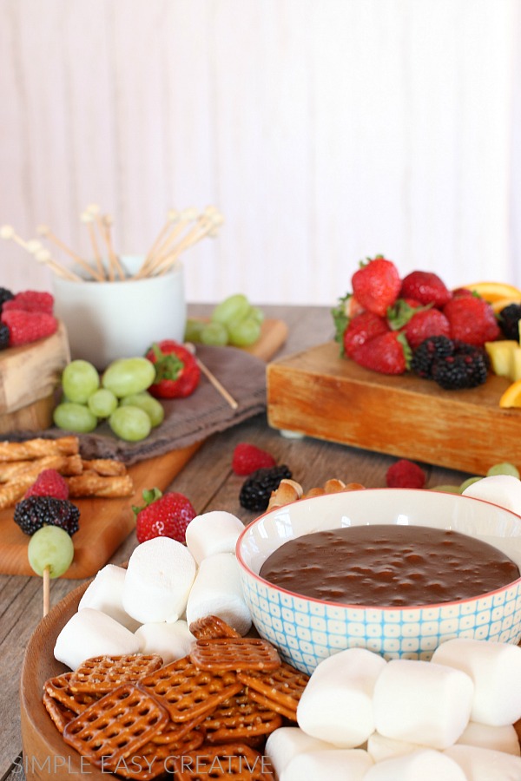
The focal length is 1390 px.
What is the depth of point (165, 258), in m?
1.155
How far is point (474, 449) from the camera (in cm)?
92.7
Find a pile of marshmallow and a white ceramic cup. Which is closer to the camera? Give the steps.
Pile of marshmallow: at (160, 595), depth ≈ 69.8 cm
White ceramic cup: at (121, 312), depth ≈ 110.6 cm
Comparison: 69.8 < 110.6
Closer: pile of marshmallow
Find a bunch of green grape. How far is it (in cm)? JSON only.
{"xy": [109, 398], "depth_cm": 101.5}
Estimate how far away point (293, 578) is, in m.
0.678
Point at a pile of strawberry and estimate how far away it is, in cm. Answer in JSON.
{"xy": [414, 324], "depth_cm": 99.7}
